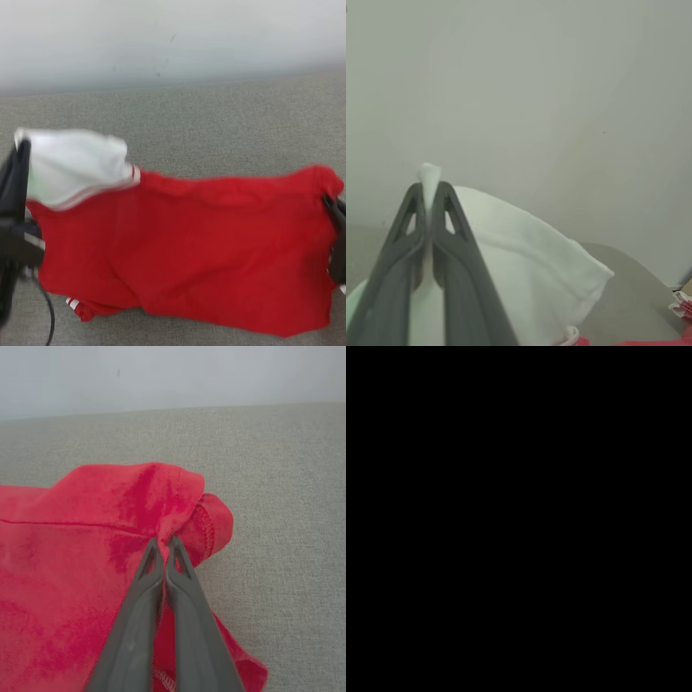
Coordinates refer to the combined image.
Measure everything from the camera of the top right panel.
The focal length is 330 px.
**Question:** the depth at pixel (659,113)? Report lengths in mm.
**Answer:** 861 mm

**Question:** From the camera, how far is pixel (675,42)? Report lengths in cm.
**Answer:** 77.9 cm

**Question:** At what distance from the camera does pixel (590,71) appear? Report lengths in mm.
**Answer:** 686 mm

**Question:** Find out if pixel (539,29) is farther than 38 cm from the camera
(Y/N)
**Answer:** Y

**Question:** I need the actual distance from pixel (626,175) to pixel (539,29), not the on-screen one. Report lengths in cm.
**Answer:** 47.4 cm

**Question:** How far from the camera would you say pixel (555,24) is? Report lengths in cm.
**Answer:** 59.2 cm

